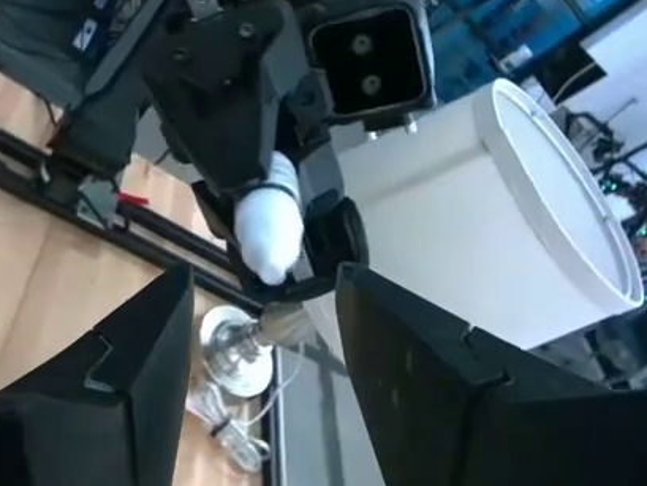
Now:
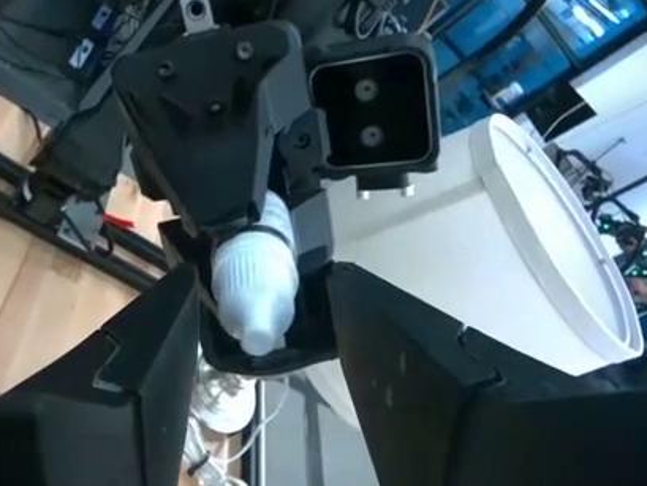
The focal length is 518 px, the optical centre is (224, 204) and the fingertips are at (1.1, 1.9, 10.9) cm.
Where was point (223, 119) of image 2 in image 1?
[235, 91]
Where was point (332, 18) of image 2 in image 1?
out of view
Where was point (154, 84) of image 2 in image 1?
[173, 68]
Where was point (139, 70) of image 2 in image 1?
[159, 57]
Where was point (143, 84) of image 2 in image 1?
[163, 70]
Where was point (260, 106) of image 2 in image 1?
[263, 79]
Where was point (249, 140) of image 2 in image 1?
[255, 109]
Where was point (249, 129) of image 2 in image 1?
[255, 99]
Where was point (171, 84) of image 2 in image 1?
[187, 67]
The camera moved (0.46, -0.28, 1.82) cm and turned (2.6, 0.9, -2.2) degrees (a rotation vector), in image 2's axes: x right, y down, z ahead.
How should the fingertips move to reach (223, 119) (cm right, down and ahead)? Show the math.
In image 1: (235, 91)
Lens distortion: small
With the camera's turn undone = (235, 91) rotated by (-2.6, -0.9, 2.2) degrees = (231, 116)
Disparity in x = 231 - 223 = 8 px, too small to triangulate
Depth: about 14.2 cm
Right of the camera = (x - centre x) * depth / focal length = (223 - 224) * 14.2 / 518 = 0.0 cm
Down from the camera = (y - centre y) * depth / focal length = (119 - 204) * 14.2 / 518 = -2.3 cm
Offset = (right, down, depth) - fingertips = (0.0, -2.3, 14.2) - (1.1, 1.9, 10.9) = (-1.1, -4.2, 3.3) cm
Is that point where the fingertips would close? no
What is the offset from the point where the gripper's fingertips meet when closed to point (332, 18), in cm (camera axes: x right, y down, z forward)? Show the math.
In image 1: out of view, so can't triangulate
Depth: about 21.6 cm
Right of the camera = (x - centre x) * depth / focal length = (332 - 224) * 21.6 / 518 = 4.5 cm
Down from the camera = (y - centre y) * depth / focal length = (18 - 204) * 21.6 / 518 = -7.8 cm
Offset = (right, down, depth) - fingertips = (4.5, -7.8, 21.6) - (1.1, 1.9, 10.9) = (3.4, -9.7, 10.7) cm
Is that point where the fingertips would close? no
